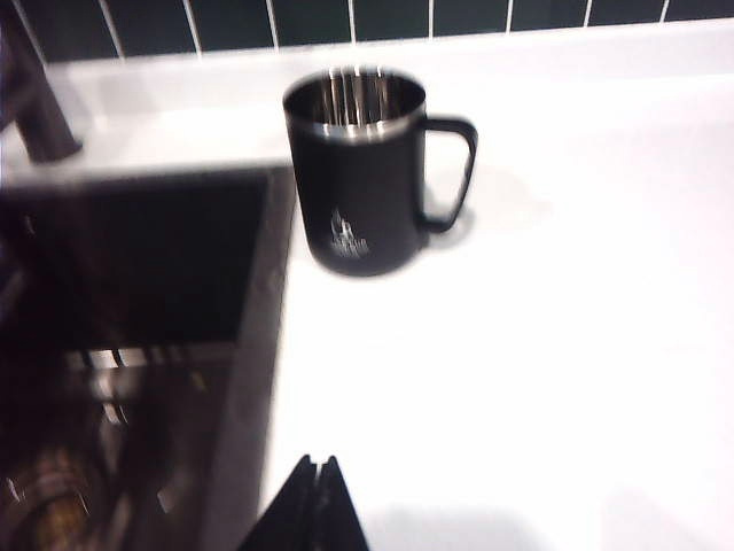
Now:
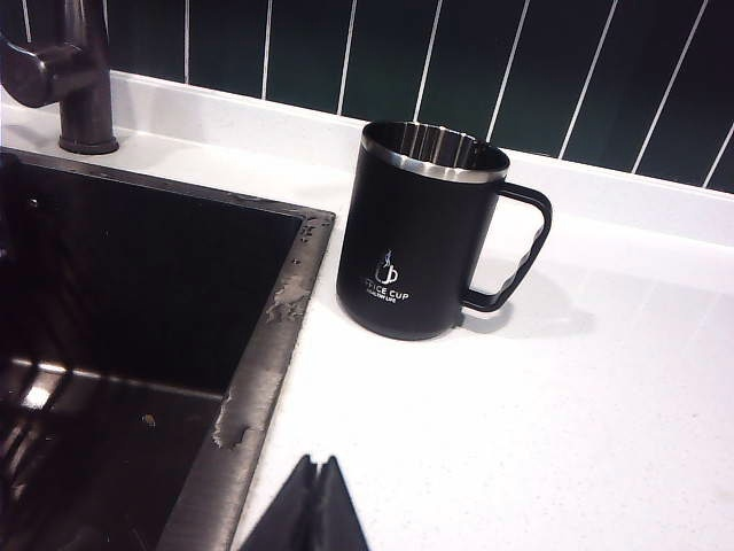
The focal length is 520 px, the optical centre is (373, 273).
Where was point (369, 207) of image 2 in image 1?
[310, 174]
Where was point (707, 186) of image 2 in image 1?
[664, 19]
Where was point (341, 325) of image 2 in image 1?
[320, 276]
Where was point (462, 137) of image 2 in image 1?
[380, 79]
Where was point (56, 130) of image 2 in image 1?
[20, 146]
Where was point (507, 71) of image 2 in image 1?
out of view
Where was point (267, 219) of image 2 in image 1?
[236, 183]
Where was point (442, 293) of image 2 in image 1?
[397, 230]
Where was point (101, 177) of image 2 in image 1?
[76, 185]
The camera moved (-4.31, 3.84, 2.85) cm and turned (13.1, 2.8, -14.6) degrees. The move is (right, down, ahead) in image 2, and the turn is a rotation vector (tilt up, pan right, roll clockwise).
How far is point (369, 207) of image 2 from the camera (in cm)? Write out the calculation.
Same point in image 1: (310, 174)
Lens distortion: small
Corrected for the turn = (310, 174) rotated by (-13.1, -2.8, 14.6) degrees = (297, 277)
Shift in x = 297 − 369 = -72 px
Pixels from centre = 297 − 373 = -76 px
Depth = (focal length × move right − pixels from centre × move ahead) / shift = (520 × (-4.31) − (-76) × 2.85) / (-72) = (-2241.2 − (-216.6)) / (-72) = -2024.6 / (-72) = 28.1 cm
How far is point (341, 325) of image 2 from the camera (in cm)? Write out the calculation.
Same point in image 1: (320, 276)
Lens distortion: small
Corrected for the turn = (320, 276) rotated by (-13.1, -2.8, 14.6) degrees = (278, 379)
Shift in x = 278 − 341 = -63 px
Pixels from centre = 278 − 373 = -95 px
Depth = (focal length × move right − pixels from centre × move ahead) / shift = (520 × (-4.31) − (-95) × 2.85) / (-63) = (-2241.2 − (-270.75)) / (-63) = -1970.45 / (-63) = 31.3 cm
